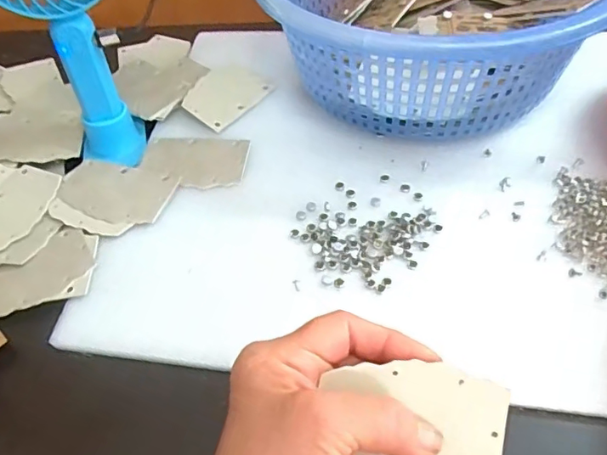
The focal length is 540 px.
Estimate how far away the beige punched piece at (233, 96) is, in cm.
47.7
